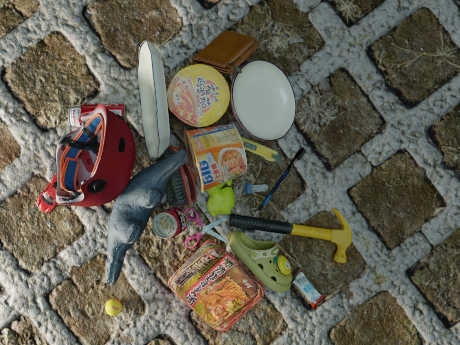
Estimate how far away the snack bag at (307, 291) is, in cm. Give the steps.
Opposite edges: (292, 273), (320, 302)
Actual size across the line of sight ≈ 9.7 cm
Size in the image = sqrt((320 - 292)^2 + (302 - 273)^2) = 40 px
Focal length ≈ 440 px
Distance = focal length * actual size / size in the image = 440 * 9.7 / 40 = 106.7 cm
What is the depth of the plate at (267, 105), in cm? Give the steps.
Opposite edges: (263, 60), (263, 140)
Actual size across the line of sight ≈ 18.8 cm
Size in the image = 140 - 60 = 80 px
Distance = focal length * actual size / size in the image = 440 * 18.8 / 80 = 103.4 cm
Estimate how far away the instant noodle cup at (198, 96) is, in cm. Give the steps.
Opposite edges: (198, 64), (198, 127)
Actual size across the line of sight ≈ 14.8 cm
Size in the image = 127 - 64 = 63 px
Distance = focal length * actual size / size in the image = 440 * 14.8 / 63 = 103.4 cm
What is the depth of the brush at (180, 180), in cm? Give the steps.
Opposite edges: (171, 145), (184, 205)
Actual size across the line of sight ≈ 14.7 cm
Size in the image = sqrt((184 - 171)^2 + (205 - 145)^2) = 61 px
Distance = focal length * actual size / size in the image = 440 * 14.7 / 61 = 106.0 cm
